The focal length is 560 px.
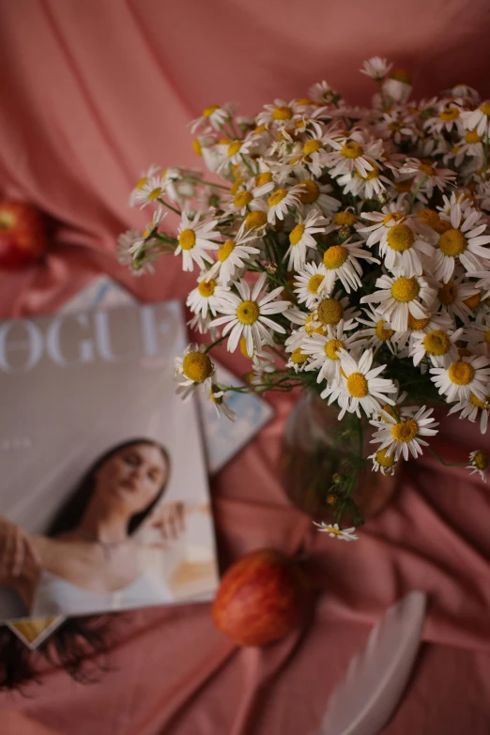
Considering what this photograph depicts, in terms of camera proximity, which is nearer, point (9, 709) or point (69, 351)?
point (9, 709)

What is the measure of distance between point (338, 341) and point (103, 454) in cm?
44

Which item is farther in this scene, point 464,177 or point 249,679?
point 249,679

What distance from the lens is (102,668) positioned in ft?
1.93

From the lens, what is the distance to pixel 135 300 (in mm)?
836

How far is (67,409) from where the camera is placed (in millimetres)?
737

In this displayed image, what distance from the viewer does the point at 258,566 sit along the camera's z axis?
583 millimetres

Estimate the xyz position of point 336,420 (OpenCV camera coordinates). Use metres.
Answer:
(0.09, 0.05, 0.54)

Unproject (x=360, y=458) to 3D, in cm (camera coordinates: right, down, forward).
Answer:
(10, 8, 47)

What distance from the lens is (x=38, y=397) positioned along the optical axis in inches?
29.4

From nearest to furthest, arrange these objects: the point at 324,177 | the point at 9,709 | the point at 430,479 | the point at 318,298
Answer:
1. the point at 318,298
2. the point at 324,177
3. the point at 9,709
4. the point at 430,479

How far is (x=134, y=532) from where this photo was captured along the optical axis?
2.14ft

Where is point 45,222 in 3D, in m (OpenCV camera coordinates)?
(-0.31, -0.23, 0.88)

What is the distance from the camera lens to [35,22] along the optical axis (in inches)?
29.6

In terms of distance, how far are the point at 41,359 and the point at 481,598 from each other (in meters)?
0.62

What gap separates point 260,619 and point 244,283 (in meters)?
0.35

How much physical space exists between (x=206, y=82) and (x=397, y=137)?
377 mm

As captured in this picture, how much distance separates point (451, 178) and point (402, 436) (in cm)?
20

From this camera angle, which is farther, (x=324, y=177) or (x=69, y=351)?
(x=69, y=351)

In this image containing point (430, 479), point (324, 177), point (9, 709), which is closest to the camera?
point (324, 177)

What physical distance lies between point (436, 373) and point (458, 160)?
206 millimetres

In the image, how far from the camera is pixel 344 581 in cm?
64

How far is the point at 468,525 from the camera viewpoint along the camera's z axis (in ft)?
2.20
